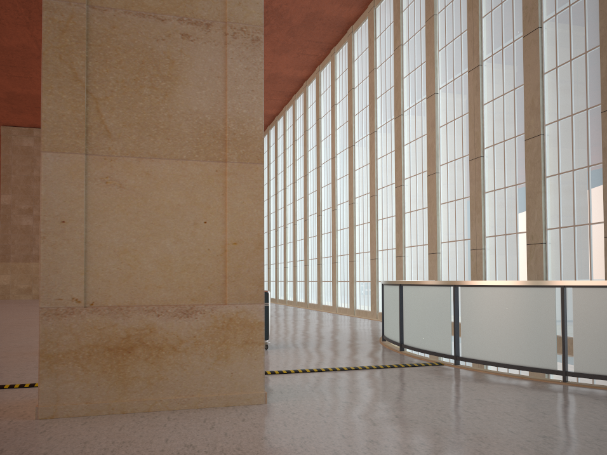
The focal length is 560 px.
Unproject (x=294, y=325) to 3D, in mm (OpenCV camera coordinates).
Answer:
(-362, 3877, 21938)

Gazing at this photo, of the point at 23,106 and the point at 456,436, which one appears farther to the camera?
the point at 23,106

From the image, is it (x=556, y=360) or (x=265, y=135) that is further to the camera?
(x=265, y=135)

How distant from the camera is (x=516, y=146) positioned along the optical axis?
64.4 feet

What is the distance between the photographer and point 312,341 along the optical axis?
16.2 m

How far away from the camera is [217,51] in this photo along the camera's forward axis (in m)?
8.39

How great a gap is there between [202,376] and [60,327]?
6.59ft

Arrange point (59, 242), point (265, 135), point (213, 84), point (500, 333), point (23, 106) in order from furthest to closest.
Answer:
point (265, 135), point (23, 106), point (500, 333), point (213, 84), point (59, 242)

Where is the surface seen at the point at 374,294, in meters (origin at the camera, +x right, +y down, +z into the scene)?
(3.91, 3.69, 30.58)

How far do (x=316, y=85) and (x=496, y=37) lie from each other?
2205 centimetres

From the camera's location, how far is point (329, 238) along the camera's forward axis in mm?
38733

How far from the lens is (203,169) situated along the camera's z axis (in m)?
8.17

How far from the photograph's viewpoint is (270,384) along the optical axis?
9.58 m

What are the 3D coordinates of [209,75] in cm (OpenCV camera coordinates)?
(-137, -220, 832)

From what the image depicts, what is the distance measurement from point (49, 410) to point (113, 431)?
49.2 inches

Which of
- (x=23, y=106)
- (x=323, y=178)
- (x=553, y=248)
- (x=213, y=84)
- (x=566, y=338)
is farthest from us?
(x=23, y=106)

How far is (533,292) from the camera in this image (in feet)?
33.0

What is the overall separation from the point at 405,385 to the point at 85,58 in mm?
7031

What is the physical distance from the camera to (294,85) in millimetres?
45583

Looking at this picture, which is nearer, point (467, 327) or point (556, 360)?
point (556, 360)

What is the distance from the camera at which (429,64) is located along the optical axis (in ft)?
83.7

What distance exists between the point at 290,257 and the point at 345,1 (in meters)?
22.7

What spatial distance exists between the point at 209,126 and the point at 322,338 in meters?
10.3
